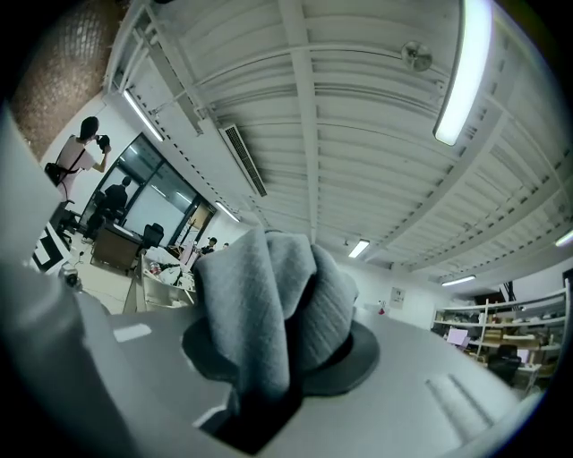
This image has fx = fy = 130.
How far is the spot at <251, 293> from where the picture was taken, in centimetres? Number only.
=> 7.3
